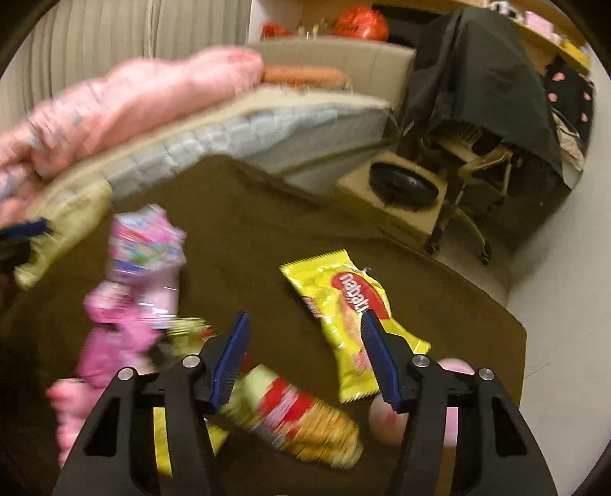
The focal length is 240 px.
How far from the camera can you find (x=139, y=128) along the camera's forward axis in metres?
0.384

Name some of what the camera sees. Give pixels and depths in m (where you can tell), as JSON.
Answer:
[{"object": "yellow snack wrapper", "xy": [335, 301], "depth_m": 0.185}, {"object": "blurred red-and-yellow packet", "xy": [301, 420]}]

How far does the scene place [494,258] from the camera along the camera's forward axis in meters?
0.992

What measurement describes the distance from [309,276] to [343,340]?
6.1 centimetres

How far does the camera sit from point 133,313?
0.461ft

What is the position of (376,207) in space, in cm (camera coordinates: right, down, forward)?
(20.6, -14.1, 64.9)

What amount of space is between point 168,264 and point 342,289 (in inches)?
5.81

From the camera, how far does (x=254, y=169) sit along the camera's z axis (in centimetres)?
28.6

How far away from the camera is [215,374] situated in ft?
0.226

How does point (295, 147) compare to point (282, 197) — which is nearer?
point (282, 197)

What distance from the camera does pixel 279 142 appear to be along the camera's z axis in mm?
571

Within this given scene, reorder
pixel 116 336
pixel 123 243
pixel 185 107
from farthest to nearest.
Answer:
pixel 185 107 → pixel 123 243 → pixel 116 336

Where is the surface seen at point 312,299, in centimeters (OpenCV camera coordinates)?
(0.6, 3.4, 18.4)

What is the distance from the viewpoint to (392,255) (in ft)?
0.731

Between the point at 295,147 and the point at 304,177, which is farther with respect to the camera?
the point at 304,177

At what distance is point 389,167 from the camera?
766 mm

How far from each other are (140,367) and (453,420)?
18.8 cm

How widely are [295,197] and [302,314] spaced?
0.135 m
